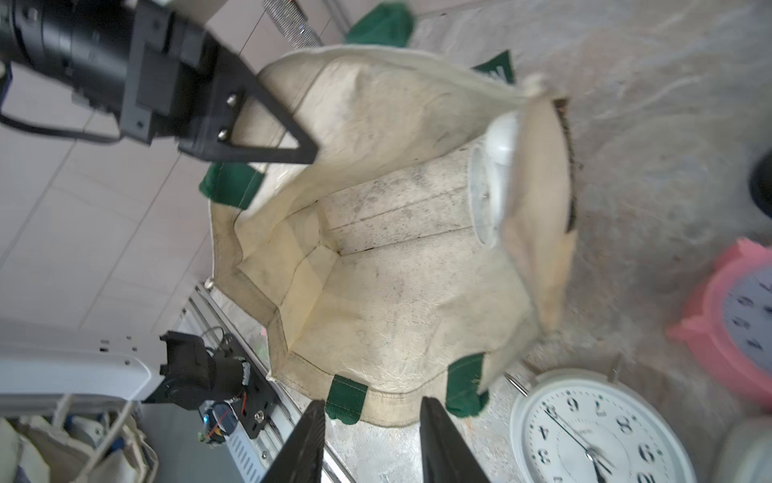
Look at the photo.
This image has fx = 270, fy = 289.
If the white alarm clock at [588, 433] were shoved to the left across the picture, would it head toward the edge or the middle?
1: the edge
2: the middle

2: the middle

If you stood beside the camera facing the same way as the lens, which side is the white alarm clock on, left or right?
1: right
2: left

1: right

